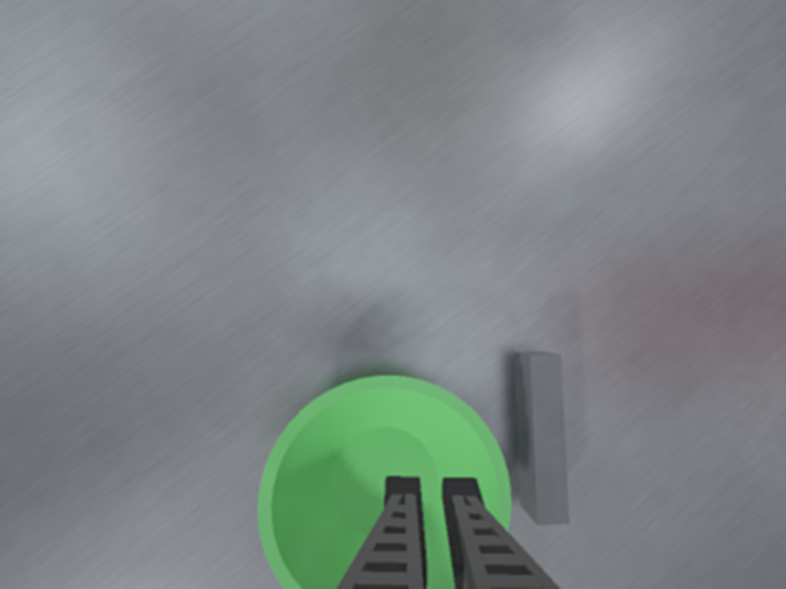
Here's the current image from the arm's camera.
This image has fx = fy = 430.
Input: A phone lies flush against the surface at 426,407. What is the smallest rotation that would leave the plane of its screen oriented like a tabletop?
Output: approx. 51°
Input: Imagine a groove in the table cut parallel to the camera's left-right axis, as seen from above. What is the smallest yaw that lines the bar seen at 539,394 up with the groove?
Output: approx. 89°
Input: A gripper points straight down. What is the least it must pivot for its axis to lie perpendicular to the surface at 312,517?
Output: approx. 45°
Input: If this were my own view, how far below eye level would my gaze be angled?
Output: approx. 84°
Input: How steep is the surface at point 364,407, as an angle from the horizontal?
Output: approx. 48°
